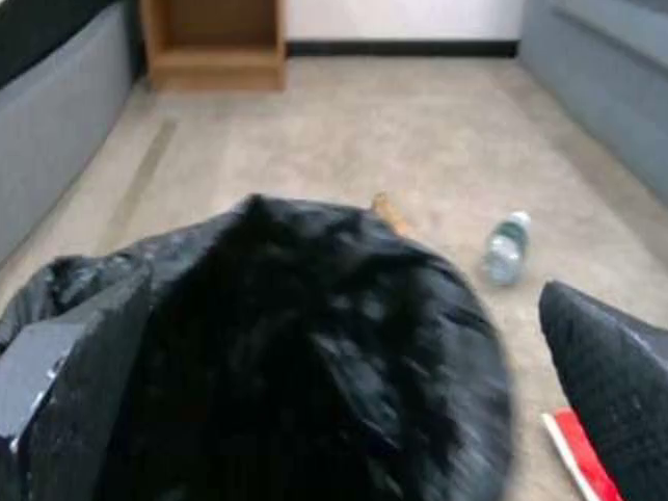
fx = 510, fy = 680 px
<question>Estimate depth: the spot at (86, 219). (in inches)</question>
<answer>About 37.9 in.</answer>
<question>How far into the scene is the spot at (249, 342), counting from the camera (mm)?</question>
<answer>About 348 mm.</answer>
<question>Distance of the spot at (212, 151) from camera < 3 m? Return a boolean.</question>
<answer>True</answer>
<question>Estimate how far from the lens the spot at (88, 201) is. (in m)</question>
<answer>About 1.013 m.</answer>
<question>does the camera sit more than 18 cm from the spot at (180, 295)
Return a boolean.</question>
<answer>True</answer>
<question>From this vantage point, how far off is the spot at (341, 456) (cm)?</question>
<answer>About 33.6 cm.</answer>
